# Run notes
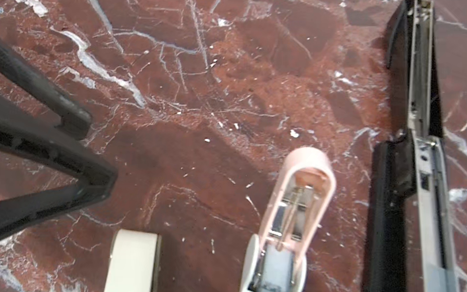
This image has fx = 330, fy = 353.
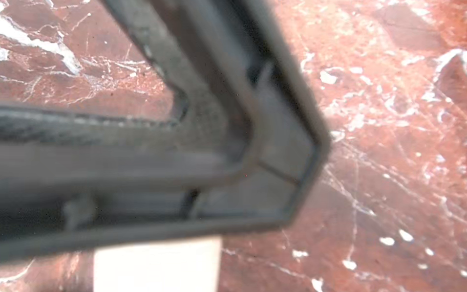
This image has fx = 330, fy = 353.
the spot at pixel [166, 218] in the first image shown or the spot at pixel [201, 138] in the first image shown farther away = The spot at pixel [201, 138] in the first image shown.
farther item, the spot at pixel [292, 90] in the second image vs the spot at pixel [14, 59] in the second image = The spot at pixel [14, 59] in the second image.
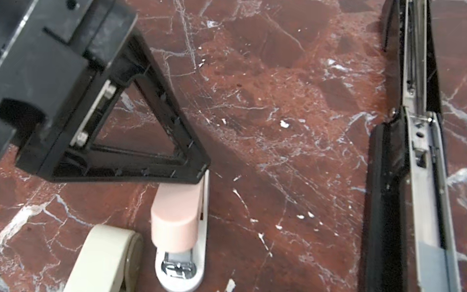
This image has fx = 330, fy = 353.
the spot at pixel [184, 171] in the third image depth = 16.2 cm.
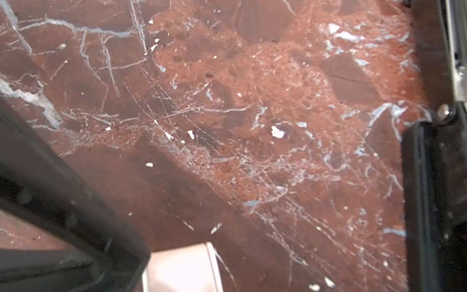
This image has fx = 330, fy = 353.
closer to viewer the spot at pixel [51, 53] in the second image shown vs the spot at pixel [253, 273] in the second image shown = The spot at pixel [253, 273] in the second image shown.
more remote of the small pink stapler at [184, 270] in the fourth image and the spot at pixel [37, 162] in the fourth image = The small pink stapler at [184, 270] in the fourth image.
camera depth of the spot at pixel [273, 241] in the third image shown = 20.6 cm.
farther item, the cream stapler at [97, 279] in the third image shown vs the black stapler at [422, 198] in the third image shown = The black stapler.
